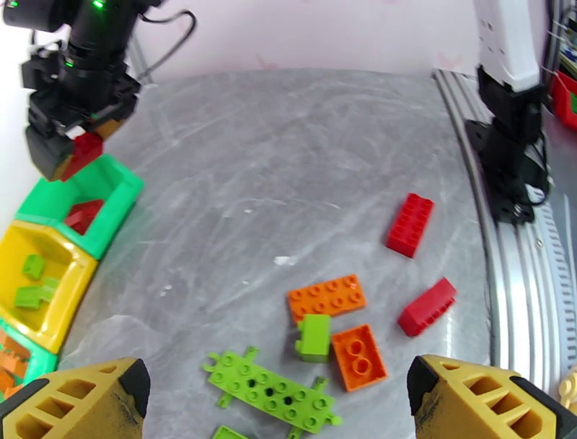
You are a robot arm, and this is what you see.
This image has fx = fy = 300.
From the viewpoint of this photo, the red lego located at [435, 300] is 212 mm away.
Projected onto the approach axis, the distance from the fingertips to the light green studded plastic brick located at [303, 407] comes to 53 mm.
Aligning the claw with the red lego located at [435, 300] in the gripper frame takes 123 mm right and 64 mm down.
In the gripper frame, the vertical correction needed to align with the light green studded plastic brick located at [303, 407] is 121 mm down.
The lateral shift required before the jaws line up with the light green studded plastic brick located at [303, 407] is 15 mm right.
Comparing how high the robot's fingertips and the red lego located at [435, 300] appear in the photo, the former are lower.
